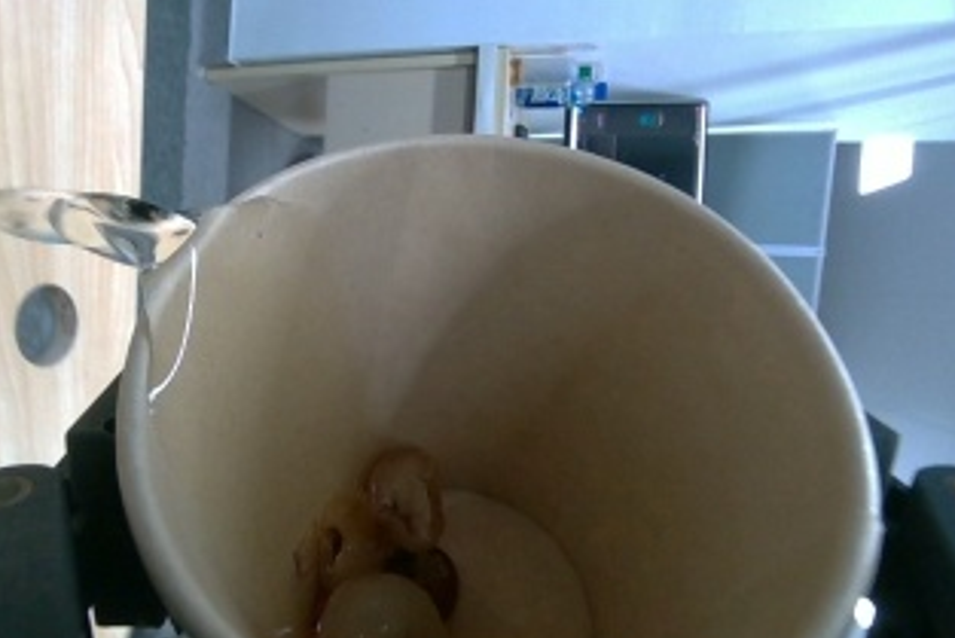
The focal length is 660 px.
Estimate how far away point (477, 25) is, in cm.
142.0
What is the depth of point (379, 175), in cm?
9.6
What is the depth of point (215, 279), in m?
0.08
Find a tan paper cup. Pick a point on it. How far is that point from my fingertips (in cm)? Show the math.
Where the fingertips would meet: pixel (440, 361), depth ≈ 11.2 cm
Tan paper cup: pixel (508, 404), depth ≈ 13.5 cm
Ahead = object depth - fingertip depth = 13.5 - 11.2 = 2.3 cm
Right of the fingertips ≈ 1.5 cm
Down from the fingertips ≈ 1.0 cm
Total distance = √(ahead² + right² + down²) = √(2.3² + 1.5² + 1.0²) = 2.9 cm
